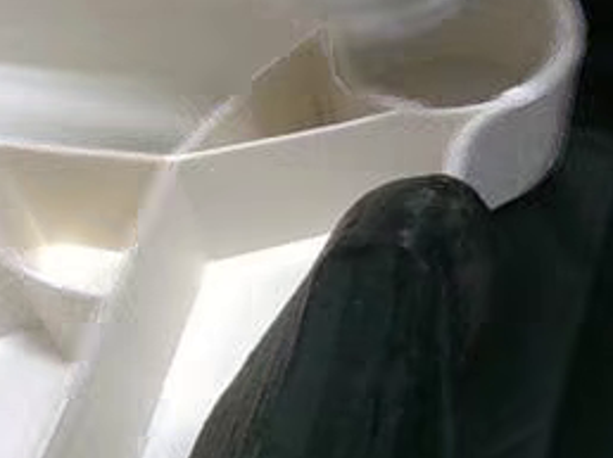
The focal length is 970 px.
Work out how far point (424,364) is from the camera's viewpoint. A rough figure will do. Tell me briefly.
It's roughly 69 mm from the lens.
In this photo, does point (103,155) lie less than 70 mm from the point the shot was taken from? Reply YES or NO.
NO
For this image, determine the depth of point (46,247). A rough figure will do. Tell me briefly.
Maybe 193 mm.
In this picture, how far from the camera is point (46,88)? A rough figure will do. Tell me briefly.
224 mm, roughly.
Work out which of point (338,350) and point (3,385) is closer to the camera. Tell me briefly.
Point (338,350) is closest.
